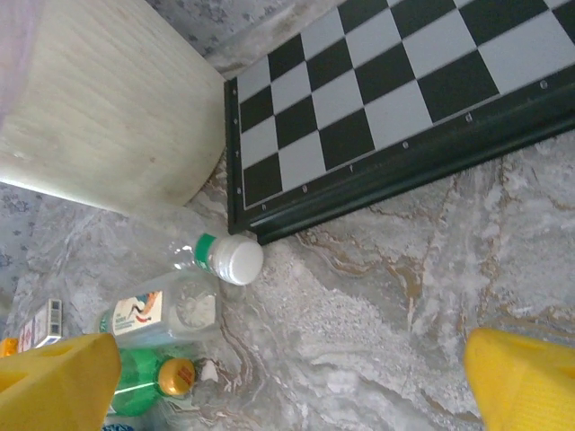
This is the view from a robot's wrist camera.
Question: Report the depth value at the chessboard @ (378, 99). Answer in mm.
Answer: 253 millimetres

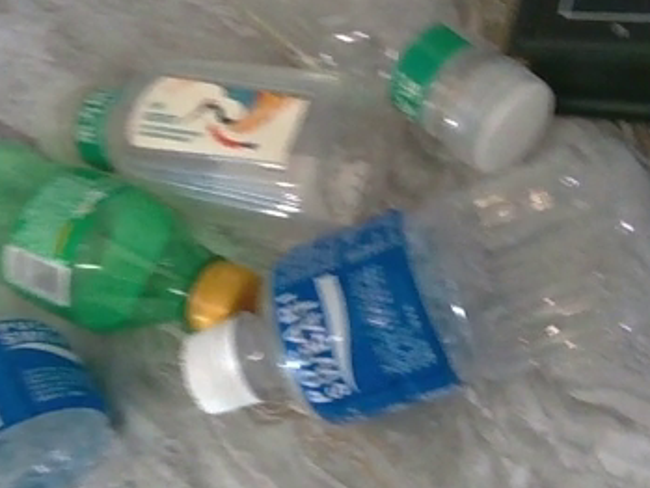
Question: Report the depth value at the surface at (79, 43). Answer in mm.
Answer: 410 millimetres

